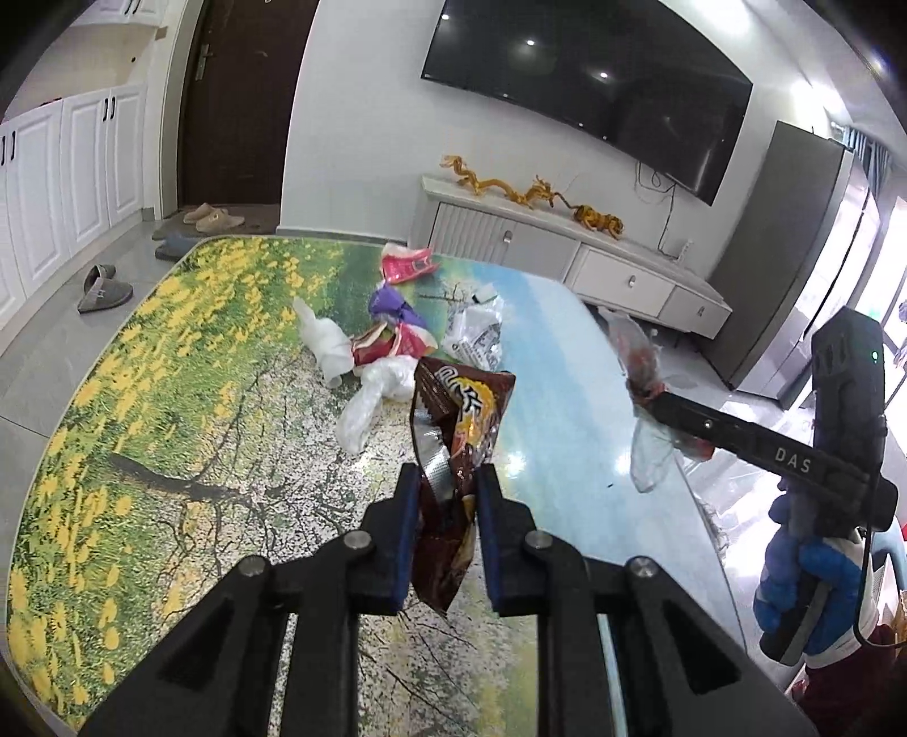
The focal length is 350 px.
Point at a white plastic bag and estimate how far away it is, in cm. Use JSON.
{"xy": [385, 377], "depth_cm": 24.5}
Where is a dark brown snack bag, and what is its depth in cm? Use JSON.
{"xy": [458, 407], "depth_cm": 12.8}
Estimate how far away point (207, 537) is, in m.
0.153
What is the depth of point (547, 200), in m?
1.279
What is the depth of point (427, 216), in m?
1.119
